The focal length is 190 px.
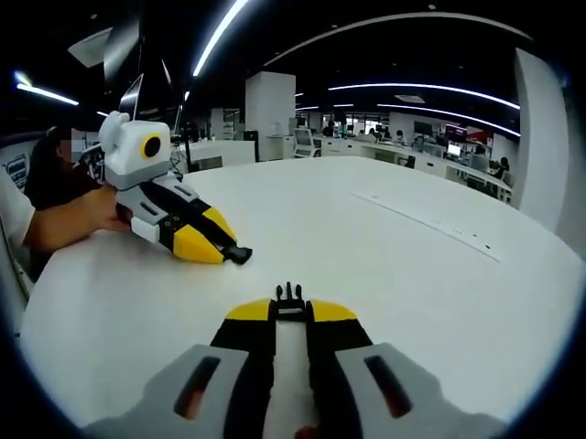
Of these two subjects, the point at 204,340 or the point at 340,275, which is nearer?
the point at 204,340

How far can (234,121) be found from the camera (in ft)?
16.58

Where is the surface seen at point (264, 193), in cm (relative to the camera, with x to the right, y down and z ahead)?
(-5.1, -4.7, 34.6)

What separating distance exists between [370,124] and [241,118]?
12.012 feet

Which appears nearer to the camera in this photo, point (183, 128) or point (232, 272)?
point (232, 272)

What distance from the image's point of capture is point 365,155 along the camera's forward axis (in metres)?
2.40

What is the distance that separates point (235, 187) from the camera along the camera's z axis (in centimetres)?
38.2

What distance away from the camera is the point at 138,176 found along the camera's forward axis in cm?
15.2

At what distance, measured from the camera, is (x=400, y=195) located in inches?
13.97

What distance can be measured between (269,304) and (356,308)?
2.42 inches

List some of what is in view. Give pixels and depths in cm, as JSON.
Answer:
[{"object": "buckle", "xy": [290, 296], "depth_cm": 13.3}]

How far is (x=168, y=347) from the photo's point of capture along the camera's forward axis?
0.276ft

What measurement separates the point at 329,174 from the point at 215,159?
1689 mm

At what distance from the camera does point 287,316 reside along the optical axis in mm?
118

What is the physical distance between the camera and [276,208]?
0.924 ft

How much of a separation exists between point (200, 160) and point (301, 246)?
6.372 feet

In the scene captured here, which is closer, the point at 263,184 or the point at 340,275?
the point at 340,275

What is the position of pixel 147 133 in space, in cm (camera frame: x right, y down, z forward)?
(-14.3, -8.6, 14.0)
